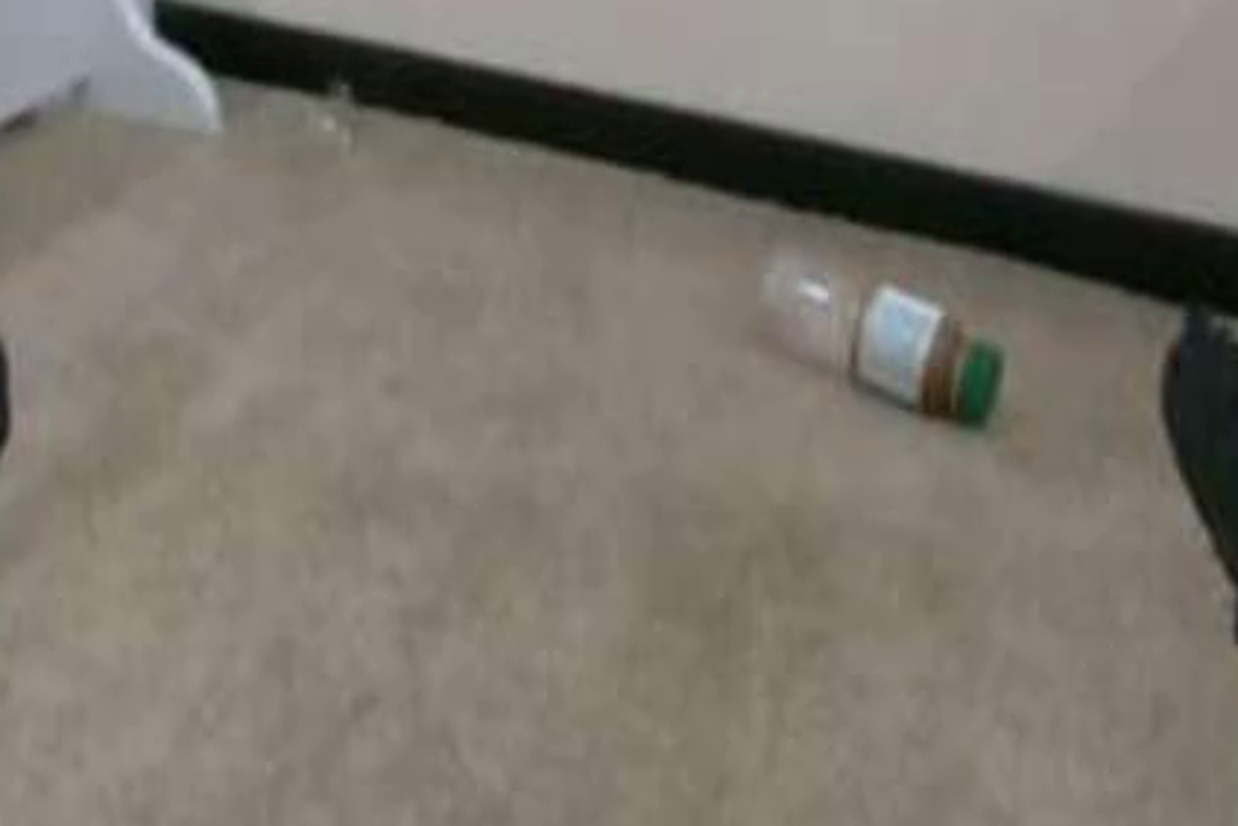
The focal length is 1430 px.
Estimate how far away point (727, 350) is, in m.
1.009
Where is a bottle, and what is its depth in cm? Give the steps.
Position in the image: (891, 338)
Endpoints: (762, 287), (999, 388)
Size in pixels = √((999 - 762)² + (388 - 287)²) = 258 px
Physical size ≈ 17.9 cm
Depth = focal length · physical size / size in pixels = 1430 · 17.9 / 258 = 99.2 cm
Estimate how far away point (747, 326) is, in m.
1.042
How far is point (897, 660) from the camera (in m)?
0.757
